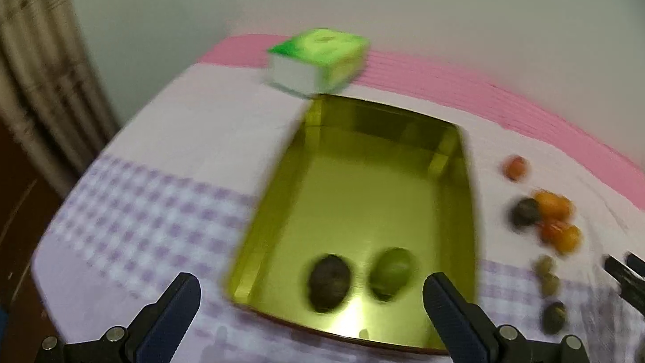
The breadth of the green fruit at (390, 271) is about 45mm.
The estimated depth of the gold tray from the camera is 283mm.
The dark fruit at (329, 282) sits 191mm from the camera.
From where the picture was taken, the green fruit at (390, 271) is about 196mm away.
